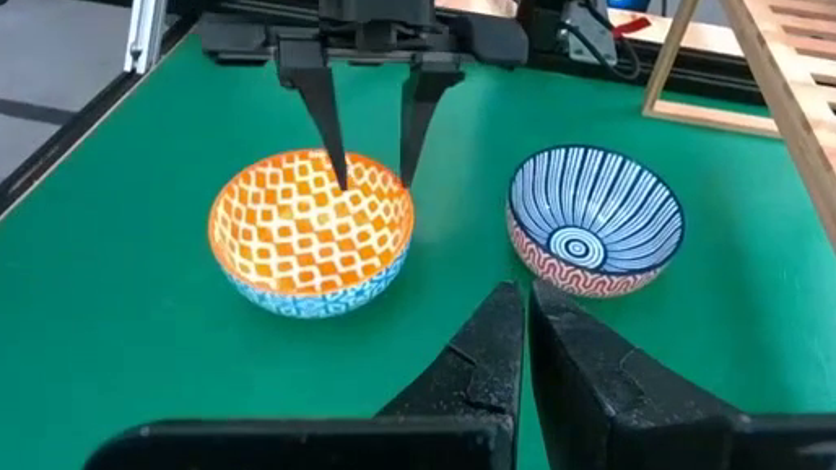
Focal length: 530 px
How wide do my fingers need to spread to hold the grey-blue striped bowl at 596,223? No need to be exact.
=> Close to 0.12 m.
